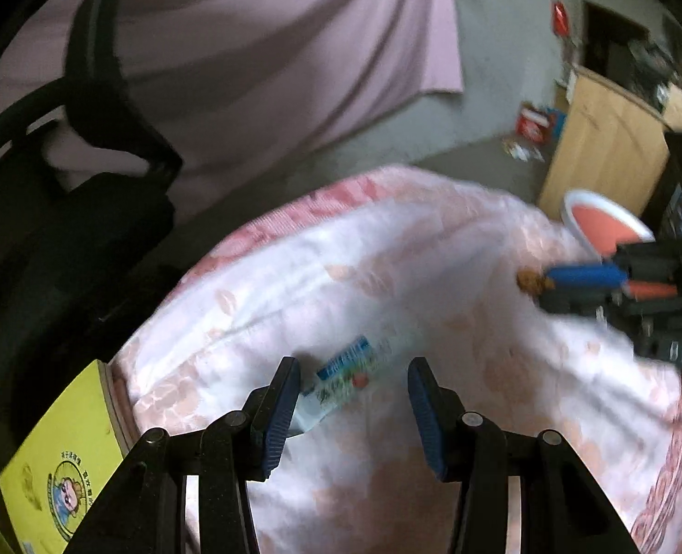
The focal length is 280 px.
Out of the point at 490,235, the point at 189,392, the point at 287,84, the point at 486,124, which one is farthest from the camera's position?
the point at 486,124

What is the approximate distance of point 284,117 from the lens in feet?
2.480

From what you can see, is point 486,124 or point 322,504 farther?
point 486,124

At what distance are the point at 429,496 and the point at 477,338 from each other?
0.075 metres

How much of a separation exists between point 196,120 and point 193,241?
15.67 inches

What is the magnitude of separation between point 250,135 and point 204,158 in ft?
0.485

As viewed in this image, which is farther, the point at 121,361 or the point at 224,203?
the point at 224,203

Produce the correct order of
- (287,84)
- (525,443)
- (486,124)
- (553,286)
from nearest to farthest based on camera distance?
(525,443) < (553,286) < (287,84) < (486,124)

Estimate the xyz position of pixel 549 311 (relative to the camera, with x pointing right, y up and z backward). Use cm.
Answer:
(11.4, -1.7, -12.3)

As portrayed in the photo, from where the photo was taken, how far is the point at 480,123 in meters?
1.442

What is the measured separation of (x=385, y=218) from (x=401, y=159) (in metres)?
1.242

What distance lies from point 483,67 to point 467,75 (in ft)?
0.612

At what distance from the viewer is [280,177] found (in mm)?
933

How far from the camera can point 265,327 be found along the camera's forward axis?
0.369 feet

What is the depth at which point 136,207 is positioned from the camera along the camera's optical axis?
280 millimetres

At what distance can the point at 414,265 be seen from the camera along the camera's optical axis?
0.451 feet

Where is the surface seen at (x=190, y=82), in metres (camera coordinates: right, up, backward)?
(-0.383, 0.497, -0.514)

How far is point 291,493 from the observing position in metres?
0.077

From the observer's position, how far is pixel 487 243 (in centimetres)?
15.5

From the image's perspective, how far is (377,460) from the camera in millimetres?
85

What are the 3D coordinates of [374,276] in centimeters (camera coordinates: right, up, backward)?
(1.6, 0.0, -13.0)

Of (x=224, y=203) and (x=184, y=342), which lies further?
(x=224, y=203)

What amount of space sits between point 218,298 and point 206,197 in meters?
0.758
